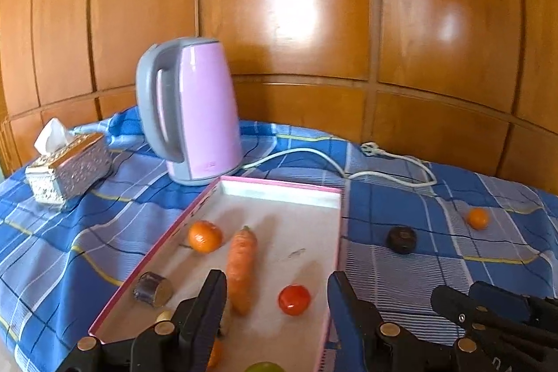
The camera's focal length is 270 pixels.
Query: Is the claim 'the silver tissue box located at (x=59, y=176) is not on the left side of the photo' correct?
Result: no
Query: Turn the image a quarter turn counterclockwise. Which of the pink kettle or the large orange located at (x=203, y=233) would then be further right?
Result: the large orange
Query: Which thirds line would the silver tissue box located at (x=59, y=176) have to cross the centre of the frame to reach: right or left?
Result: right
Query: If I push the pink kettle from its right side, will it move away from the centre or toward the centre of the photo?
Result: away from the centre
